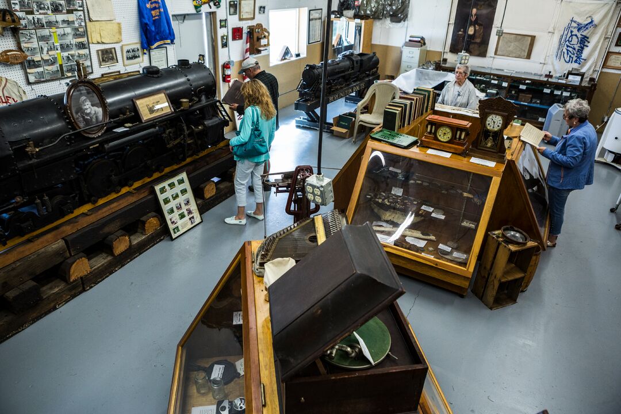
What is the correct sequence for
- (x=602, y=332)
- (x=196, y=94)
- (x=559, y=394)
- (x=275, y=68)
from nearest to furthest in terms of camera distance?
(x=559, y=394) < (x=602, y=332) < (x=196, y=94) < (x=275, y=68)

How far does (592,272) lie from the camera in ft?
14.4

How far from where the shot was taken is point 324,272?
159 cm

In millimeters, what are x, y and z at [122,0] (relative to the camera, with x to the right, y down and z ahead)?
(-2222, -2447, 4965)

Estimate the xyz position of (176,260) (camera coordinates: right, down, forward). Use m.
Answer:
(-1.38, 0.55, 4.31)

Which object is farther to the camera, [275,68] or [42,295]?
[275,68]

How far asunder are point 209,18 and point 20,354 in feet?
17.2

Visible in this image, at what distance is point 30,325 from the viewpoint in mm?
3436

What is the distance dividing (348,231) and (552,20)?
30.5ft

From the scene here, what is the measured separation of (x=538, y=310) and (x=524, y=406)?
3.83 ft

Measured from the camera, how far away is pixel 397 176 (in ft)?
14.2

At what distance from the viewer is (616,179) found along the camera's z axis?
21.6 feet

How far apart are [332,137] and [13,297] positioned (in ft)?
18.8

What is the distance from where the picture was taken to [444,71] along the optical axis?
30.6 ft

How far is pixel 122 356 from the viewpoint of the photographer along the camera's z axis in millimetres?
3193

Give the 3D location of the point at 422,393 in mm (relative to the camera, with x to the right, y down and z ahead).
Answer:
(482, 804, 1808)

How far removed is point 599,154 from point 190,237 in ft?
22.7

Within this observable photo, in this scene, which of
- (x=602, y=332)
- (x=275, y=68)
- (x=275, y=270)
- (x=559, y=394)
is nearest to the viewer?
(x=275, y=270)

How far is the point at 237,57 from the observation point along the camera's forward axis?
7289 mm

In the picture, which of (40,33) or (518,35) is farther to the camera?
(518,35)

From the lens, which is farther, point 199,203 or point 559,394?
point 199,203

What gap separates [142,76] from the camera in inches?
172

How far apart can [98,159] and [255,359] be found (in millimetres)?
2936
